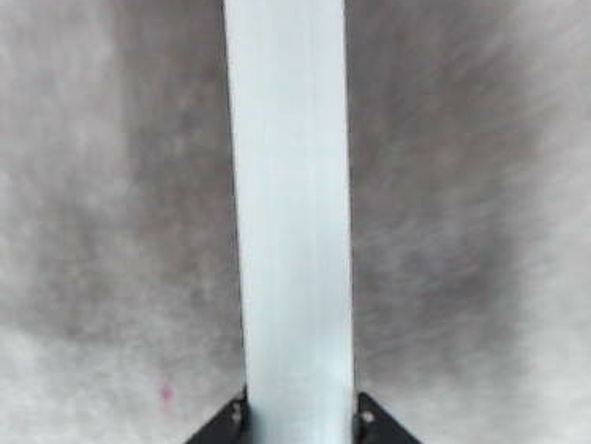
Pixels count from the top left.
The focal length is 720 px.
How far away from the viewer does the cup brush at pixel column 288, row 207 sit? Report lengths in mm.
Roughly 107 millimetres

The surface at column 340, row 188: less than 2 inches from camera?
Nope

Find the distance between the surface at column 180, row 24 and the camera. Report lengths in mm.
Roughly 138 millimetres

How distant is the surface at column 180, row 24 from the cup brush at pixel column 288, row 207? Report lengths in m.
Roughly 0.051 metres

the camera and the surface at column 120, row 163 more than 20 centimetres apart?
Nope

